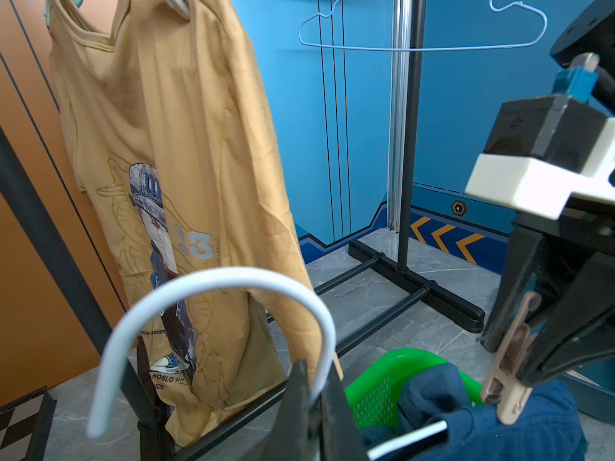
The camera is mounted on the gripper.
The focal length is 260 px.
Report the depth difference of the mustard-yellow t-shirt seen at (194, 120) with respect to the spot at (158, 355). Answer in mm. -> I'd say -275 millimetres.
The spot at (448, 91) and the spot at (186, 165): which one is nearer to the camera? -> The spot at (186, 165) is closer.
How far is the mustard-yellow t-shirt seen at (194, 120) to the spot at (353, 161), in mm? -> 645 millimetres or so.
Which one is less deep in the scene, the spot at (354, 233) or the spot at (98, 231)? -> The nearer one is the spot at (98, 231).
